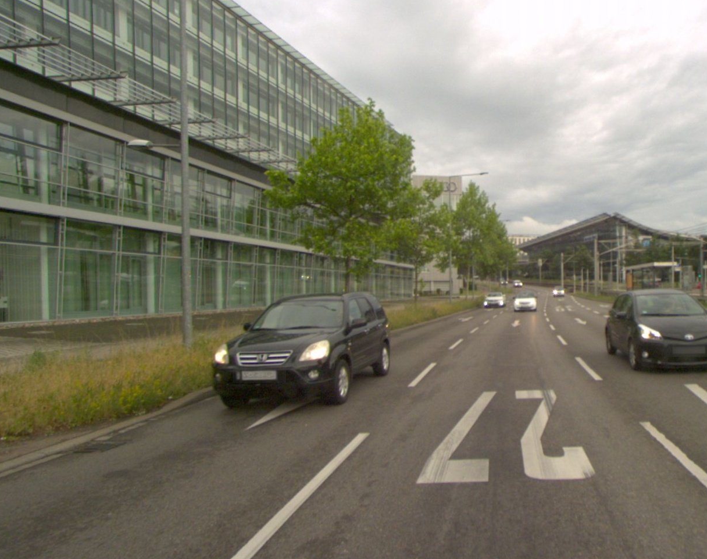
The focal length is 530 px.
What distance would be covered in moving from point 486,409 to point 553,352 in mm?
6436

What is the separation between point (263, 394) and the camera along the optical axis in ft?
24.6

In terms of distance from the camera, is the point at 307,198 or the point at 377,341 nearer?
the point at 377,341

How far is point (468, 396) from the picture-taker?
8.46 metres

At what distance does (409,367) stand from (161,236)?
19.2 metres

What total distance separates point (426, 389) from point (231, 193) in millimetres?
25815

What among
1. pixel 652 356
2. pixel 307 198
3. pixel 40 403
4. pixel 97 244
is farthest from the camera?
pixel 97 244

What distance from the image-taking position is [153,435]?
7.78 meters

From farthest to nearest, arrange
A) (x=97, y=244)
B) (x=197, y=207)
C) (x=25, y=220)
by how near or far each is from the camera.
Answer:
(x=197, y=207)
(x=97, y=244)
(x=25, y=220)

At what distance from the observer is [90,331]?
21.8 meters

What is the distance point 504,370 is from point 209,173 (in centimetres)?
2402

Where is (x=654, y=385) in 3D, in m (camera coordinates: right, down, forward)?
(4.94, 1.76, 7.75)

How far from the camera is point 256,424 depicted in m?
7.85

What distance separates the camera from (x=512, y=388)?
8662 millimetres

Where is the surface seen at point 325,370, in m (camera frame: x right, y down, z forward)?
(-0.29, 1.27, 7.69)

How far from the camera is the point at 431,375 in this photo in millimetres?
10841

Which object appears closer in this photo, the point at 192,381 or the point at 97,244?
the point at 192,381

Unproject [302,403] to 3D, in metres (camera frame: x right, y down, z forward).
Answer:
(-0.58, 1.67, 7.49)

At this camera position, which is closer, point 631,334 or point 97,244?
point 631,334

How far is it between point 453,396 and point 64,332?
664 inches

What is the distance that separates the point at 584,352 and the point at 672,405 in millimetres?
6199

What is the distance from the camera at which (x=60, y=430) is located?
7.75 metres

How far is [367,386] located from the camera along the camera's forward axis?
10237 millimetres
